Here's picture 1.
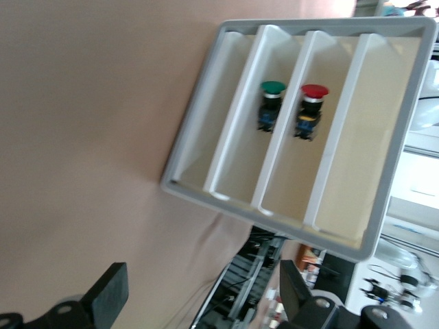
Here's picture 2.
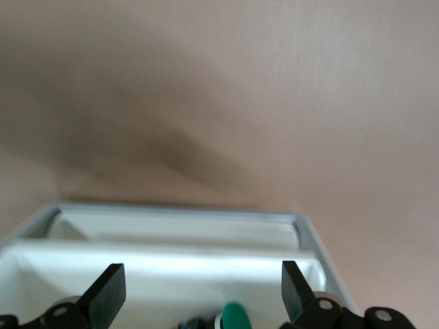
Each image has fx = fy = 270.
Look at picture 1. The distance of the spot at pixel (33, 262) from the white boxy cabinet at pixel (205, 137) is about 27.1 cm.
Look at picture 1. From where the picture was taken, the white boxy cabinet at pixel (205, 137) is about 42.6 cm away.
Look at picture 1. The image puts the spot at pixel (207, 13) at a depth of 39.9 cm.
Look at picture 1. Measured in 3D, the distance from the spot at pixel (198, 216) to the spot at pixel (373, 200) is 33.8 cm.
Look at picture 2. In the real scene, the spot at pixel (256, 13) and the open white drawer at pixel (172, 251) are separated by 20.7 cm, point to point.
